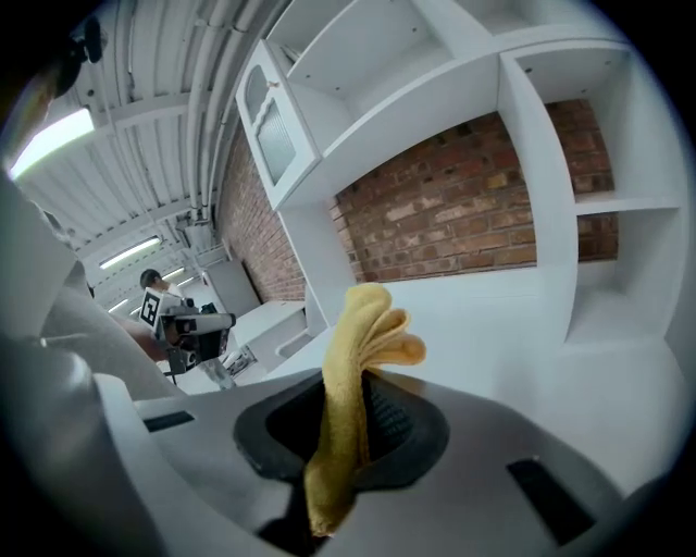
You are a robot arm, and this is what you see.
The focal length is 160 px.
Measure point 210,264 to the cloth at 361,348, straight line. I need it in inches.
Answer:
134.8 inches
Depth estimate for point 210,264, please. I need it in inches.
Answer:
95.3 inches
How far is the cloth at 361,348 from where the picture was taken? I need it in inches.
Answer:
3.8 inches
